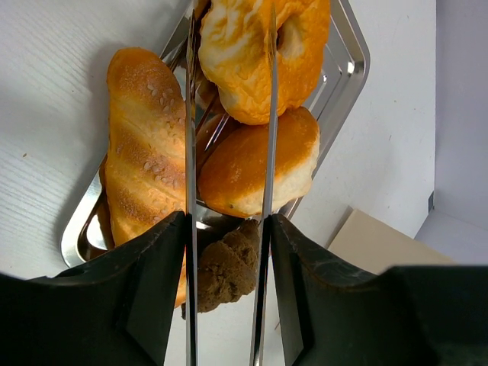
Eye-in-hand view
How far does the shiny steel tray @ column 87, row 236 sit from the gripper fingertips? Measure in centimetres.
Roughly 13.7 centimeters
